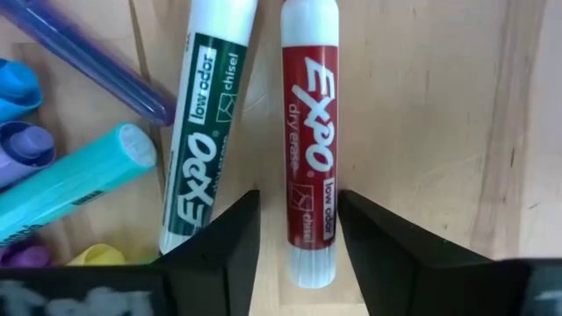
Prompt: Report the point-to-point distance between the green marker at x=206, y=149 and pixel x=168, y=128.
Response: 2.2 cm

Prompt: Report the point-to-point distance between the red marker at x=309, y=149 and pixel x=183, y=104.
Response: 4.0 cm

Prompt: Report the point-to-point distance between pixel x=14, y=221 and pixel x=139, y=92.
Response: 6.1 cm

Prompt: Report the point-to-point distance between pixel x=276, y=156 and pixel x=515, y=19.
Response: 8.8 cm

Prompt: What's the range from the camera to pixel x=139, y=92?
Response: 9.4 cm

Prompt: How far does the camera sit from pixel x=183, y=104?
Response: 8.6 cm

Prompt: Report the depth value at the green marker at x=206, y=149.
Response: 8.9 cm

